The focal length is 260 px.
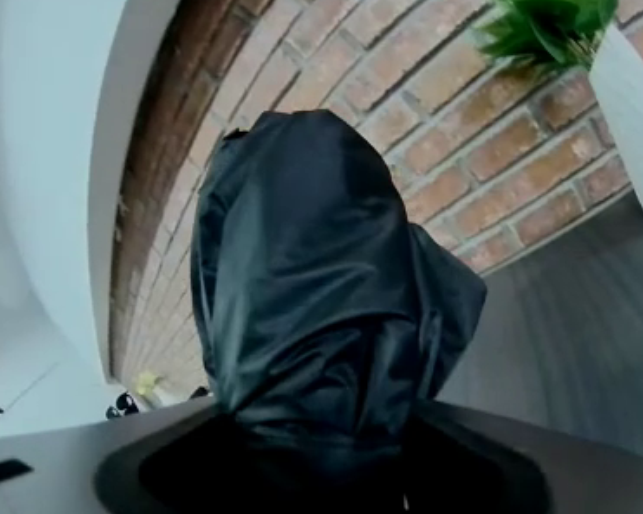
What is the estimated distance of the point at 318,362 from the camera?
0.237ft

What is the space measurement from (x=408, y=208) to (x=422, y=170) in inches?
2.45

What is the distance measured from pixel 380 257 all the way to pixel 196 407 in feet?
0.250

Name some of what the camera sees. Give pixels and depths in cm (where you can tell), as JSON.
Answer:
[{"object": "vase", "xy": [638, 128]}, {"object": "bunched canopy", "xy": [321, 276], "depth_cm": 8.0}]

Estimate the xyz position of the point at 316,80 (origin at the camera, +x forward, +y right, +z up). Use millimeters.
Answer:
(351, -7, 264)

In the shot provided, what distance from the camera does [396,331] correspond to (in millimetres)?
77

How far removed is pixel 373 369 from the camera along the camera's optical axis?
7.5 cm

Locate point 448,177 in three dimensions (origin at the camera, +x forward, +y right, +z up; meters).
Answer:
(0.346, 0.180, 0.115)

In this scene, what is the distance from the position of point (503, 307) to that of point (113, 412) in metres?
4.091

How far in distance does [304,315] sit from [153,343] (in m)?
1.479

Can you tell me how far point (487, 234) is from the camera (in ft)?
1.172

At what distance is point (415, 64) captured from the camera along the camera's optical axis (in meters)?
0.294

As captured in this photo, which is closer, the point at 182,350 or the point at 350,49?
the point at 350,49

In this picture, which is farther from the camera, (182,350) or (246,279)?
(182,350)

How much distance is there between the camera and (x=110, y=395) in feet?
8.437

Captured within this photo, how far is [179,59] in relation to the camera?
0.405 m

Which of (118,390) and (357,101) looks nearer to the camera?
(357,101)

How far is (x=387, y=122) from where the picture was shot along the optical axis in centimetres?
34.4
